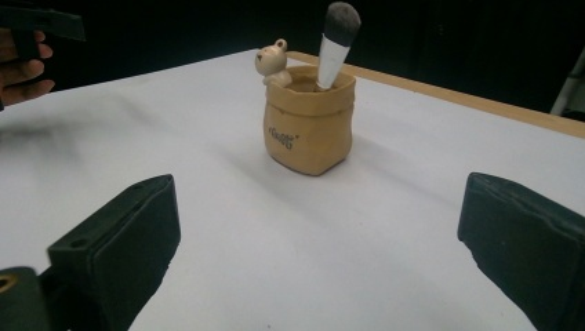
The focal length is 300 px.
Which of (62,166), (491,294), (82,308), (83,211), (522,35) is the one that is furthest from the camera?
(522,35)

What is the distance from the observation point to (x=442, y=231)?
0.697 feet

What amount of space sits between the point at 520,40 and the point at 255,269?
6.351 ft

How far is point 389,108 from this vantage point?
39.1cm

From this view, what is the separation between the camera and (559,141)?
1.018 ft

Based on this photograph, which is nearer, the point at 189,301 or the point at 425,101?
the point at 189,301

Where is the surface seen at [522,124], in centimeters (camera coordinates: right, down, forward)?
(26.6, -4.7, 34.4)

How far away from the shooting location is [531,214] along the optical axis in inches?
2.66

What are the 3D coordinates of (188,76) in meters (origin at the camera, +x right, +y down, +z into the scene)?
(-0.183, -0.156, 0.527)

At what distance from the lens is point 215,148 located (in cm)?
31.9

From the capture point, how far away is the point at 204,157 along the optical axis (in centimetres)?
30.3

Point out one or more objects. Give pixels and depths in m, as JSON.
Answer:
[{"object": "tan sack-shaped holder", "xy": [309, 127], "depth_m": 0.243}, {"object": "dark-tipped brush", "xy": [337, 42], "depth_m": 0.192}]

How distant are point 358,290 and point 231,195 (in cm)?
12.8

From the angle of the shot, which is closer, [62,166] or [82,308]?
[82,308]

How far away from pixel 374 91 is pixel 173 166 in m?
0.302

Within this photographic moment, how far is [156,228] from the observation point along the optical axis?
7.6 cm

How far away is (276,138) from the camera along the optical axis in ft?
0.880

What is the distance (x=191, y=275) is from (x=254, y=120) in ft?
0.731
